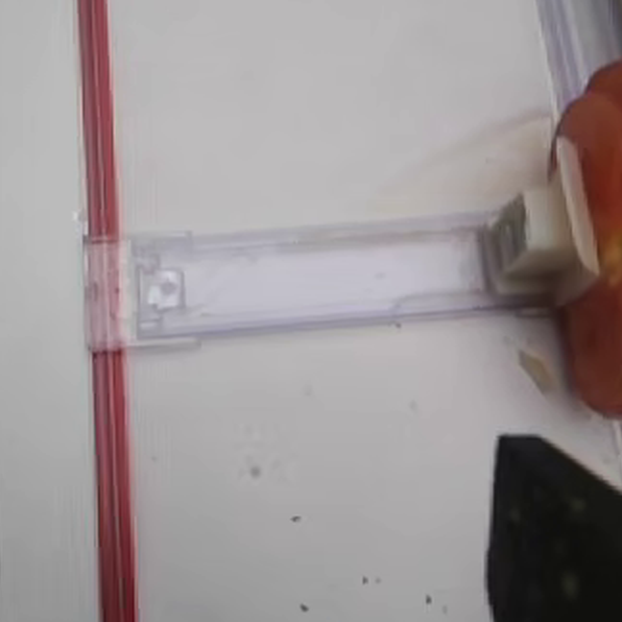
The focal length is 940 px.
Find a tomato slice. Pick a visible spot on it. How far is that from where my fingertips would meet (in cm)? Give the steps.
Where the fingertips would meet: at (244, 504), depth ≈ 12.1 cm
Tomato slice: at (615, 327), depth ≈ 25.9 cm
Ahead = object depth − fingertip depth = 25.9 − 12.1 = 13.8 cm
Right of the fingertips ≈ 10.3 cm
Down from the fingertips ≈ -1.7 cm
Straight-line distance = √(ahead² + right² + down²) = √(13.8² + 10.3² + (-1.7)²) = 17.3 cm
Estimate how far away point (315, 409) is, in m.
0.30
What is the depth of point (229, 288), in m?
0.31
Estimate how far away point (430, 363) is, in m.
0.30
